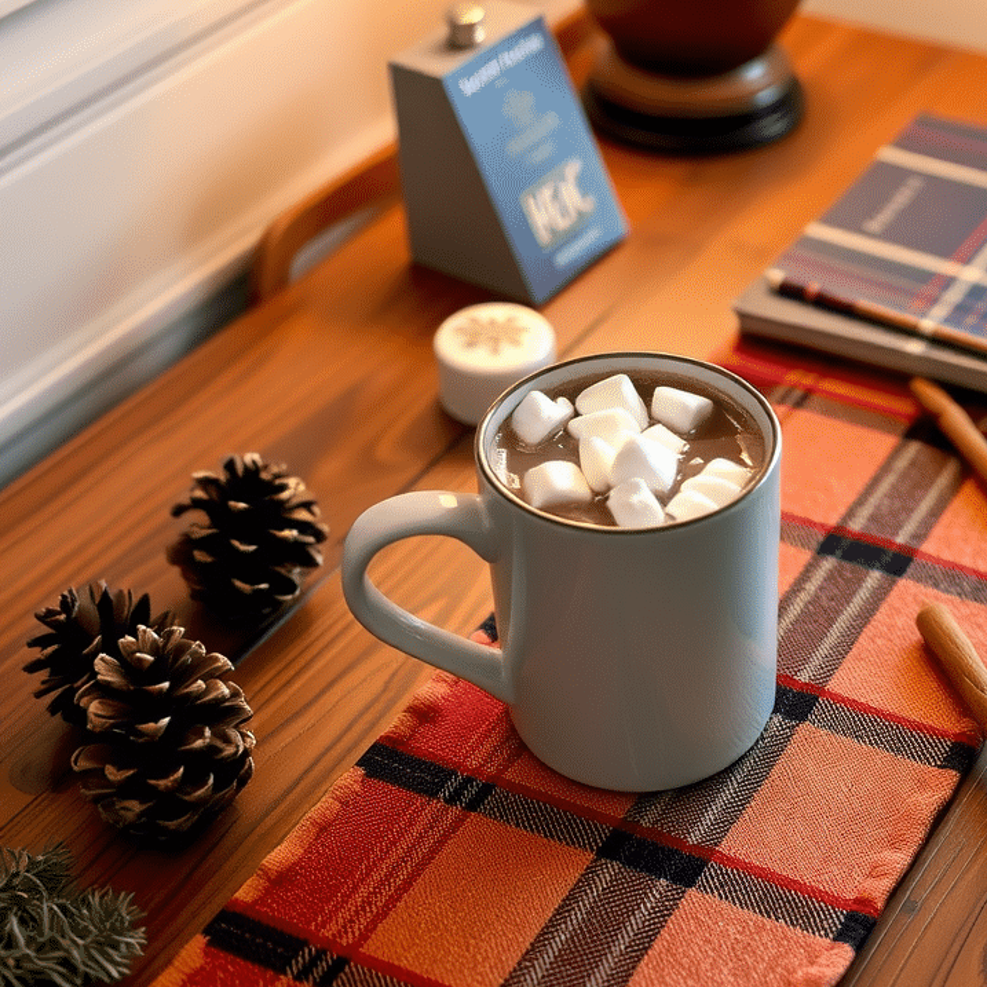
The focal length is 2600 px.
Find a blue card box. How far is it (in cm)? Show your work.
Pixel: (500, 160)
Edges: (483, 2), (541, 300)
Apparent size = √((541 − 483)² + (300 − 2)²) = 304 px
Physical size ≈ 11.7 cm
Distance from the camera = focal length × physical size / apparent size = 2600 × 11.7 / 304 = 100.1 cm
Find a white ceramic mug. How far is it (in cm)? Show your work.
Pixel: (605, 607)
Edges: (366, 510), (777, 673)
Apparent size = √((777 − 366)² + (673 − 510)²) = 442 px
Physical size ≈ 13.2 cm
Distance from the camera = focal length × physical size / apparent size = 2600 × 13.2 / 442 = 77.6 cm
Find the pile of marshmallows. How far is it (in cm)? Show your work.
Pixel: (625, 454)
Edges: (508, 420), (748, 483)
Apparent size = √((748 − 508)² + (483 − 420)²) = 248 px
Physical size ≈ 7.4 cm
Distance from the camera = focal length × physical size / apparent size = 2600 × 7.4 / 248 = 77.6 cm
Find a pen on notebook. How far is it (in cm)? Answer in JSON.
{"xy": [945, 333], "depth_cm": 95.6}
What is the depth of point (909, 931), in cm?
77.7
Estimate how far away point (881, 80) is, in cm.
115.3
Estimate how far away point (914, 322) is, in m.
0.962
